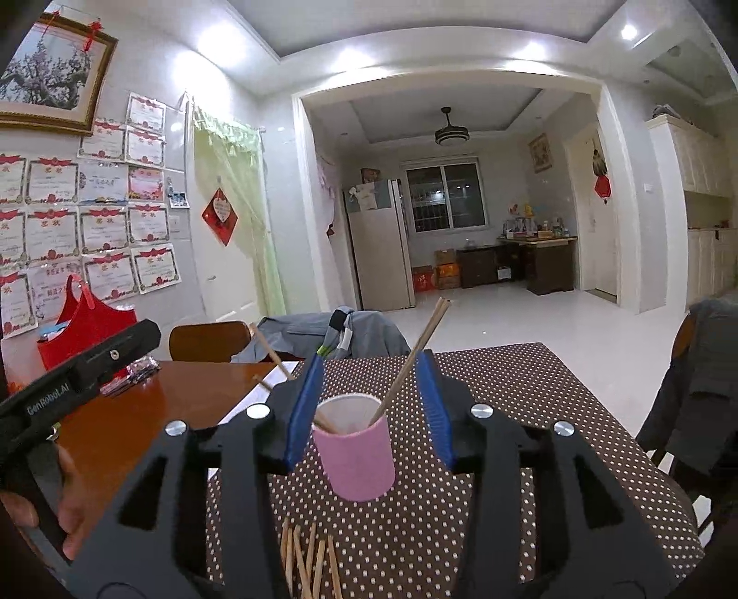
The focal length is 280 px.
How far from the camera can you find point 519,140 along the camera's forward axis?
12.962ft

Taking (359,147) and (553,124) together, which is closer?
(553,124)

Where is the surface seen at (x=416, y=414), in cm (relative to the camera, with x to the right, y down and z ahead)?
(7.3, 20.4, 41.4)

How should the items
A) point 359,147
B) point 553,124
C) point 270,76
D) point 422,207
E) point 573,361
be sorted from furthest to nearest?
point 422,207 > point 359,147 > point 553,124 > point 270,76 > point 573,361

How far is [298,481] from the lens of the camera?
28.9 centimetres

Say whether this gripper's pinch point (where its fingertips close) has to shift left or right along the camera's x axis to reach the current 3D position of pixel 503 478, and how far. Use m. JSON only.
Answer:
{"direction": "right", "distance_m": 0.030}

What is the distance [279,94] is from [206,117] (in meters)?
0.961

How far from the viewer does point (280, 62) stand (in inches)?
63.00

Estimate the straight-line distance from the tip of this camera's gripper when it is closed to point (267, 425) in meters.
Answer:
0.065

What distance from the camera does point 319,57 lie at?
1665mm

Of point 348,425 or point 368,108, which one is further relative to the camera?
point 368,108

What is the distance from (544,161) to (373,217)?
9.062ft

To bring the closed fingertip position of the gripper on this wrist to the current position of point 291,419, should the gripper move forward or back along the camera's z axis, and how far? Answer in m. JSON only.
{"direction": "back", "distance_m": 0.053}

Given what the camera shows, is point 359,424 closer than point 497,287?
Yes

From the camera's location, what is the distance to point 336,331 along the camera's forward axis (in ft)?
2.475

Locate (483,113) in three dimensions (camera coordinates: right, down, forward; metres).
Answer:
(1.584, -2.404, 3.250)

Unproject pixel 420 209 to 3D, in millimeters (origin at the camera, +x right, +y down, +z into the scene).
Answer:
(842, -1259, 4623)

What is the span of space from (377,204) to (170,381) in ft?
10.710

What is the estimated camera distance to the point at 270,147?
83.83 inches

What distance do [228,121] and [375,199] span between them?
2.215m

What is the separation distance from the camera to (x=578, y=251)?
2.932 meters

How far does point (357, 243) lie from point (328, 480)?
3.439 m

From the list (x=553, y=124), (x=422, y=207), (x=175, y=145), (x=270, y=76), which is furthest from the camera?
(x=422, y=207)

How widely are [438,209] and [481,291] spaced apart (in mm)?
1573

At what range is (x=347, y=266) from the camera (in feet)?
10.953

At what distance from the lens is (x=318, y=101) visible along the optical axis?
85.31 inches

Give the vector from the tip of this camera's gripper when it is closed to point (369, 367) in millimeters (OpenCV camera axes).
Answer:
(-2, 143, 476)
